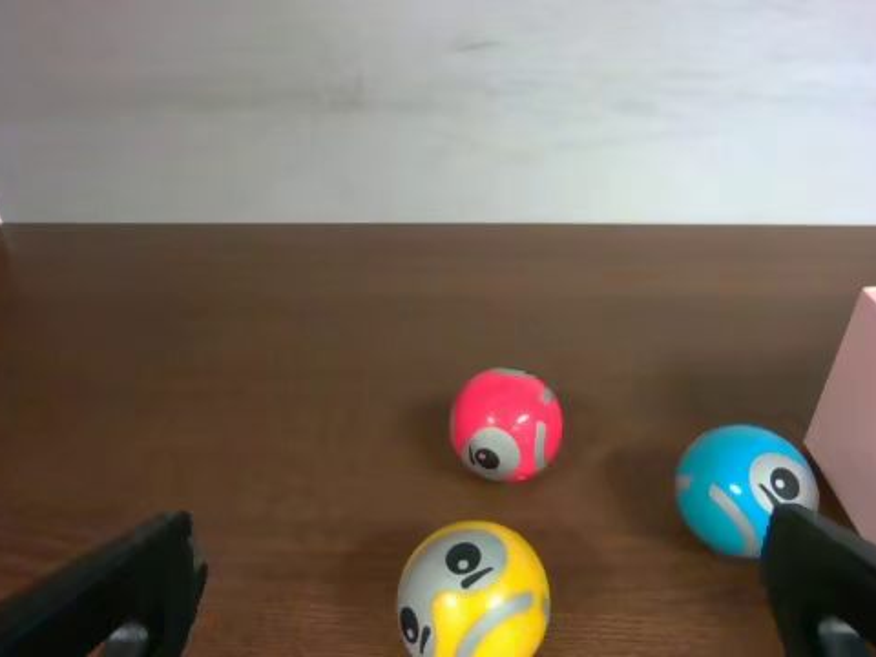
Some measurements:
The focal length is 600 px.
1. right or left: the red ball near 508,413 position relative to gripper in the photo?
right
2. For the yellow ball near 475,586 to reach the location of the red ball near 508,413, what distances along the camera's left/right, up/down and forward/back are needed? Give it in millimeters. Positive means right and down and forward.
14, -47, 88
